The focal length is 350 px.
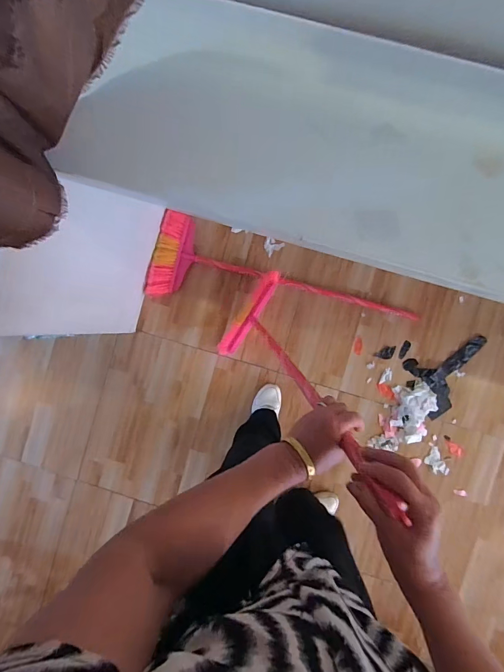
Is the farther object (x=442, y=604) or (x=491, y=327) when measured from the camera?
(x=491, y=327)

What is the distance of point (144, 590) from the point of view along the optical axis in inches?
12.67

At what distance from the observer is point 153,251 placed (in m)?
1.215

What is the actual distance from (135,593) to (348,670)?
0.197 meters

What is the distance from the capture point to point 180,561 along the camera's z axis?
35.4 cm

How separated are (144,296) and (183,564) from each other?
0.980 meters

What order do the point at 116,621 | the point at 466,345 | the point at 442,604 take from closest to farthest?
the point at 116,621 → the point at 442,604 → the point at 466,345

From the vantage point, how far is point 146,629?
0.309 meters

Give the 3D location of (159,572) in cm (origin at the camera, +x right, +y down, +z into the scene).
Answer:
(-8.8, 22.5, 33.8)

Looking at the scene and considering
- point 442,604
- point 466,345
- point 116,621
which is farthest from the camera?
point 466,345

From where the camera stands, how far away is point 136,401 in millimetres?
1237

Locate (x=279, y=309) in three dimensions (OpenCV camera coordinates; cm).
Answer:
(9.4, -8.9, 119.7)

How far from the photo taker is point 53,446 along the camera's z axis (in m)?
1.233

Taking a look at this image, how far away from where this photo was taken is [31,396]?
4.067 ft

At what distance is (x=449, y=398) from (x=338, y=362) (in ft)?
1.263

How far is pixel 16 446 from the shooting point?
1.225 m

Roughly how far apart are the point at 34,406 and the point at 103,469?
325 millimetres

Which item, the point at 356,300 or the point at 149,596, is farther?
the point at 356,300

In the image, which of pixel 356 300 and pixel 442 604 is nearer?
pixel 442 604

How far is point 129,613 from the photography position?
30.7cm

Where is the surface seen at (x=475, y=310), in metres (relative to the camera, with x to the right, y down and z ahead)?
(0.751, -0.086, 1.191)

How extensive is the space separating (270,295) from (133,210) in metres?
0.475

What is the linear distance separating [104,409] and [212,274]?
23.71 inches
